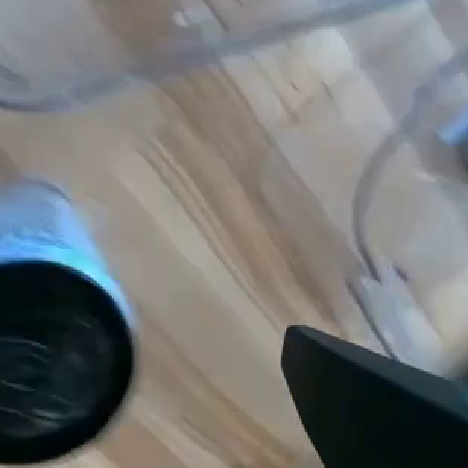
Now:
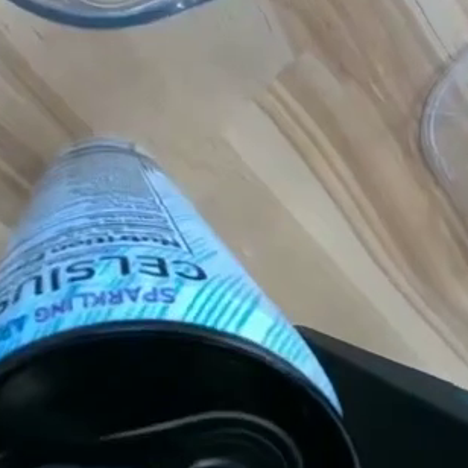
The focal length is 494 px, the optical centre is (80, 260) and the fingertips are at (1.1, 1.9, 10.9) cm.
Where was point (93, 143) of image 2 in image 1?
[21, 180]
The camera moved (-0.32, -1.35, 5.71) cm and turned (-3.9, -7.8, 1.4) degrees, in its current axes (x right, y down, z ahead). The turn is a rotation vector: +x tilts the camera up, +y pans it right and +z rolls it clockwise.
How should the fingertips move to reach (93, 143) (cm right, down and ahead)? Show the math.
Same point in image 1: (21, 180)
Lens distortion: small
Corrected for the turn = (21, 180) rotated by (3.9, 7.8, -1.4) degrees = (86, 146)
Parallax in x = 86 − 93 = -7 px, too small to triangulate
Estimated depth ≈ 18.9 cm
Right of the camera = (x − centre x) × depth ÷ focal length = (93 − 80) × 18.9 ÷ 494 = 0.5 cm
Down from the camera = (y − centre y) × depth ÷ focal length = (143 − 260) × 18.9 ÷ 494 = -4.5 cm
Offset = (right, down, depth) − fingertips = (0.5, -4.5, 18.9) − (1.1, 1.9, 10.9) = (-0.6, -6.4, 8.0) cm
Would the fingertips close on that exact spot? no
